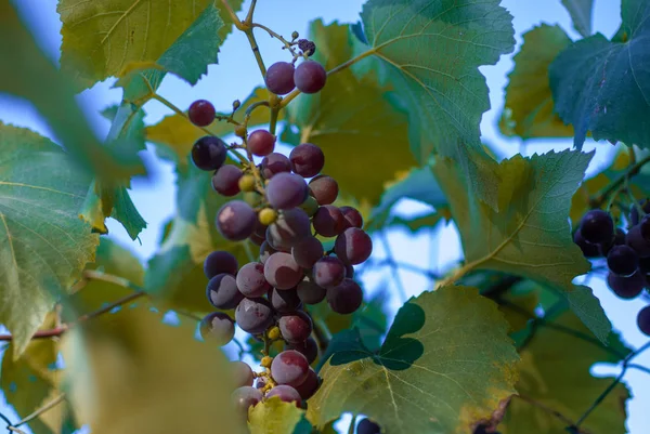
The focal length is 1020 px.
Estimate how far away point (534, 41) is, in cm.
58.8
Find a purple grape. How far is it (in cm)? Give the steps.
Position in the image: (289, 228)
Endpoints: (271, 241), (307, 215)
Apparent span = √((307 - 271)² + (241 - 215)²) = 44 px
Real span ≈ 1.6 cm
Depth = focal length × real span / apparent span = 1020 × 1.6 / 44 = 37.1 cm
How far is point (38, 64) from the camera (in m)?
0.229
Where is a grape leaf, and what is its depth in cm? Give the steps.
Position in the image: (529, 226)
Endpoints: (449, 161), (609, 330)
Apparent span = √((609 - 449)² + (330 - 161)²) = 233 px
Real span ≈ 10.6 cm
Depth = focal length × real span / apparent span = 1020 × 10.6 / 233 = 46.4 cm
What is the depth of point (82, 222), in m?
0.440
